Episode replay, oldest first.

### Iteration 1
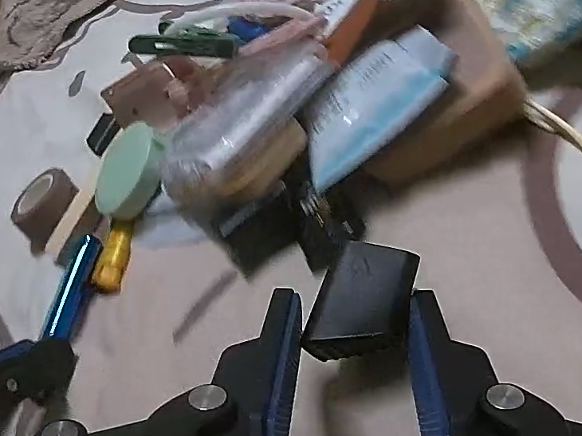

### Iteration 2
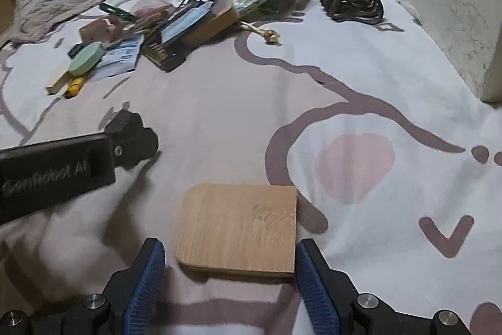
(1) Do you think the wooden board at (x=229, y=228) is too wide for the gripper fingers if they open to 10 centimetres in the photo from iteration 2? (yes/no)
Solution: No
